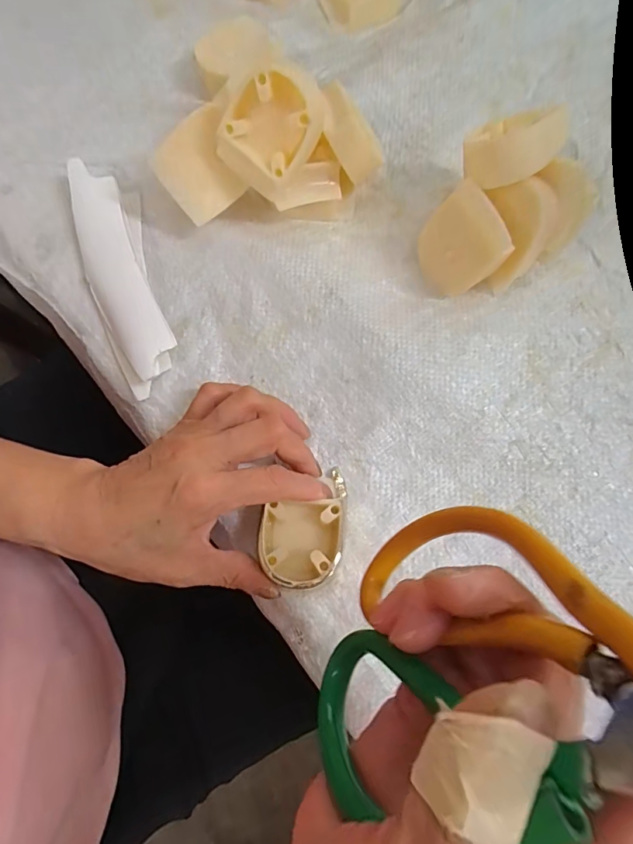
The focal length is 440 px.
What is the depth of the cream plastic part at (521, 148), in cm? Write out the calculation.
Opposite edges: (463, 166), (568, 131)
Actual size ≈ 6.0 cm
Size in the image = √((568 − 463)² + (166 − 131)²) = 111 px
Depth = focal length × actual size ÷ size in the image = 440 × 6.0 ÷ 111 = 23.8 cm
